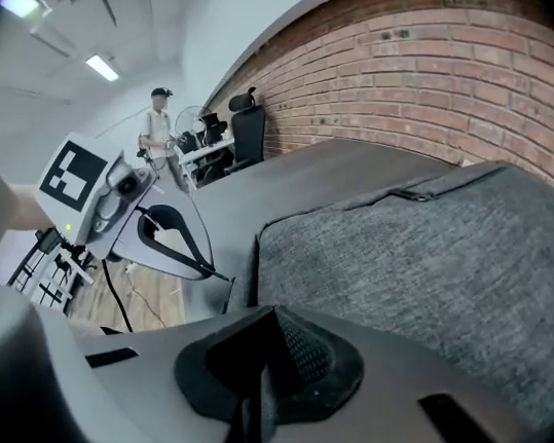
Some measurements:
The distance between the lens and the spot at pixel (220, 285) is 20cm.
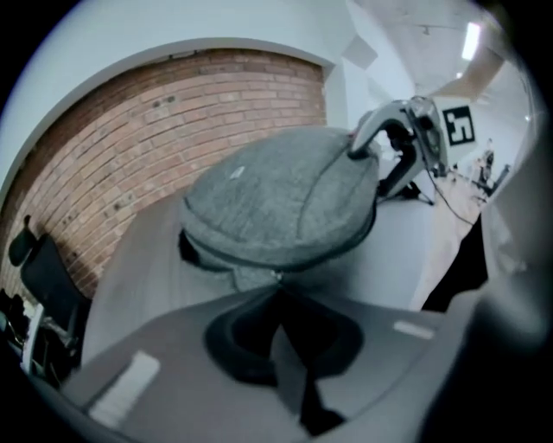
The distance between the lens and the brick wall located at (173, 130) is 43cm.
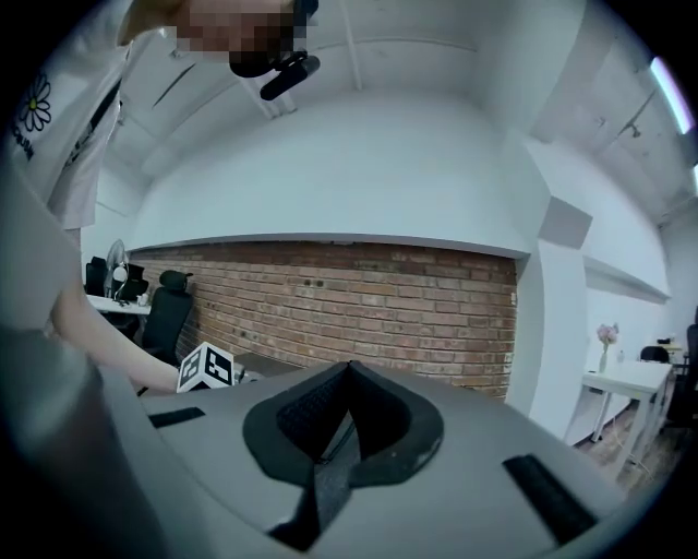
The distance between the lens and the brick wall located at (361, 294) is 79cm.
